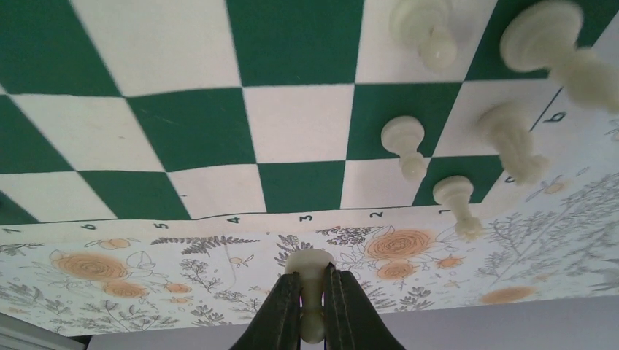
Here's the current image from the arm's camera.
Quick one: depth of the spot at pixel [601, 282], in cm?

Estimated at 27.9 cm.

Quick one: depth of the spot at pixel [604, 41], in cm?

Estimated at 9.6 cm.

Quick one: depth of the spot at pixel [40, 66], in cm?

Estimated at 9.1 cm.

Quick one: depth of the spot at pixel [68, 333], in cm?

Estimated at 30.0 cm.

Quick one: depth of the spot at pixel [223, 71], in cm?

Estimated at 9.6 cm.

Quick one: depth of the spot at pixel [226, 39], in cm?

Estimated at 8.9 cm.

